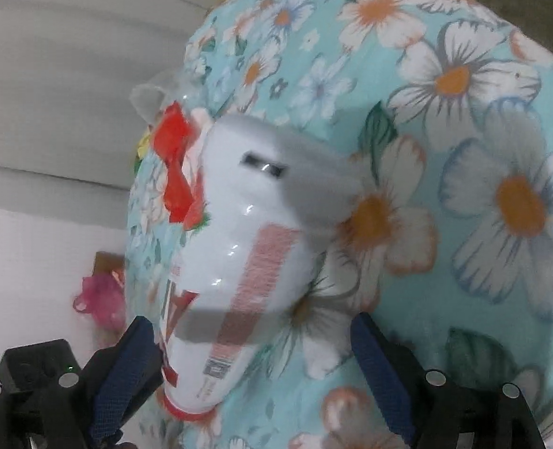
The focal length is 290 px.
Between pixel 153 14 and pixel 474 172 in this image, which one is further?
pixel 153 14

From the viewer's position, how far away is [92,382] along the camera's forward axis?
63mm

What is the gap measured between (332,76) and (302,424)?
0.20 metres

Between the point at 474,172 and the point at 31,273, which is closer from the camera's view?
the point at 474,172

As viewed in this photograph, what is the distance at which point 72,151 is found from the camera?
0.97 metres

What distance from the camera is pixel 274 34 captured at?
24.3 cm

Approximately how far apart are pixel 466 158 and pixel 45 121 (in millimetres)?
1275

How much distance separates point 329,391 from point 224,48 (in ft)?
1.26

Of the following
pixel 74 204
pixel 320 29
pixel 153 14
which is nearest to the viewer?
pixel 320 29

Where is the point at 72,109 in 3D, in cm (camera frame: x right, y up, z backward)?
(-76.7, 46.7, -86.3)

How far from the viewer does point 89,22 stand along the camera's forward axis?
68.6 cm

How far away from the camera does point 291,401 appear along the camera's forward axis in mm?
126

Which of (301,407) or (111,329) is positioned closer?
(301,407)

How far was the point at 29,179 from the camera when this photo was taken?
928 mm

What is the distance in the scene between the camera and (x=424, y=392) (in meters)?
0.07

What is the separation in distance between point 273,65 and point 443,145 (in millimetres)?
185

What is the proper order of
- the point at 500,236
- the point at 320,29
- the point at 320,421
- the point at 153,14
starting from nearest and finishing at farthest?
the point at 500,236 < the point at 320,421 < the point at 320,29 < the point at 153,14

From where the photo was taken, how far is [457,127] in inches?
3.82

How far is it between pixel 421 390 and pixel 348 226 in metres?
0.08

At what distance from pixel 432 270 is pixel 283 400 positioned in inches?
3.79

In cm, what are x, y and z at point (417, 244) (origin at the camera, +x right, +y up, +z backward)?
(5.5, -0.7, -10.5)

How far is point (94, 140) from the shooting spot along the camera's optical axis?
39.00 inches

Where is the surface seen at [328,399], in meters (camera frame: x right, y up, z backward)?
(0.025, -0.077, -0.113)
